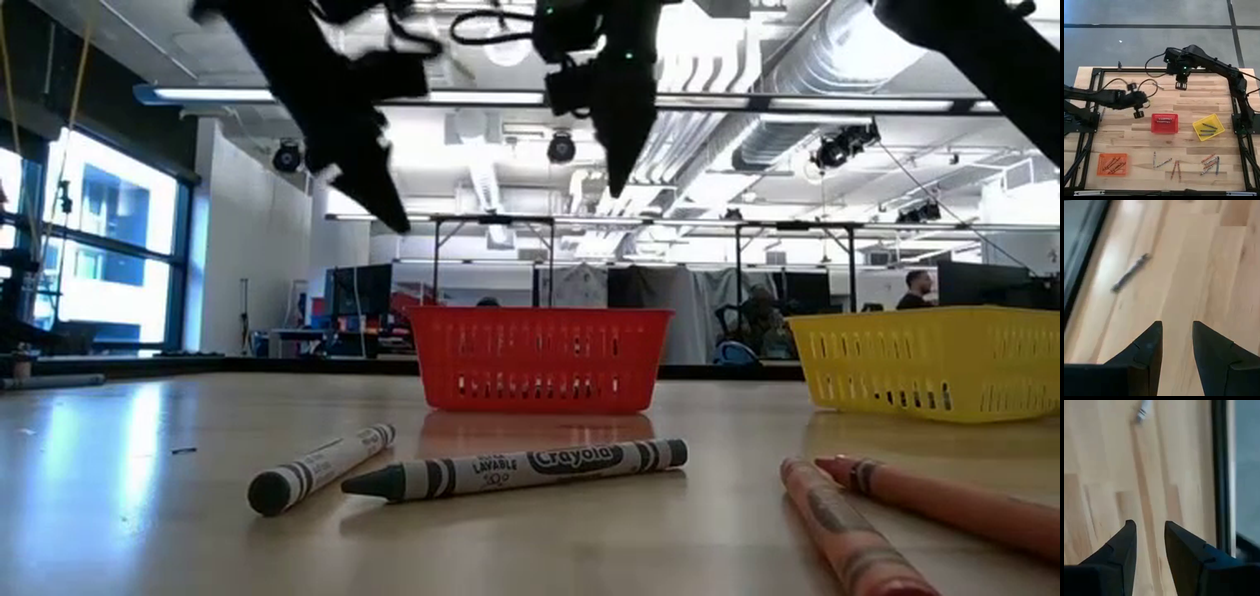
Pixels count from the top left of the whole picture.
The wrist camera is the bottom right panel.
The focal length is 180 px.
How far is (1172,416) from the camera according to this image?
0.295 metres

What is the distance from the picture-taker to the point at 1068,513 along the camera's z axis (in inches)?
10.96

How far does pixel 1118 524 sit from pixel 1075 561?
0.105 meters

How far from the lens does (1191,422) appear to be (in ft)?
1.007

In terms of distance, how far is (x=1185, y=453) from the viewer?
1.037 feet

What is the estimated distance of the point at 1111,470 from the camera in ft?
0.934

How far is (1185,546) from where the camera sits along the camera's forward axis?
0.242 feet

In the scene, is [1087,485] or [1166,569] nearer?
[1087,485]

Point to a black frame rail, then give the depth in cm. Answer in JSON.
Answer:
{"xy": [1220, 465], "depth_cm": 32.5}

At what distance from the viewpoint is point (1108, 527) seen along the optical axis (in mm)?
305

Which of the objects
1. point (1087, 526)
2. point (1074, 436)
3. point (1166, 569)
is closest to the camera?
point (1074, 436)

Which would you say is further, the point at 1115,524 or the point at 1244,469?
the point at 1244,469

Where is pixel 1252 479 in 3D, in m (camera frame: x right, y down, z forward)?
(0.691, -0.145, 1.468)

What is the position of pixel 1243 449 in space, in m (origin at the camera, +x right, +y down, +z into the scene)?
(0.588, -0.354, 1.383)

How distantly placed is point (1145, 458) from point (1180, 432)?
0.073 metres

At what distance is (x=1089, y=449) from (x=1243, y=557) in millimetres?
369

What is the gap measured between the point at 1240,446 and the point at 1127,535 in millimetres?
1469

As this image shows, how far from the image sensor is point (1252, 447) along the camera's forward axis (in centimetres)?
140.0
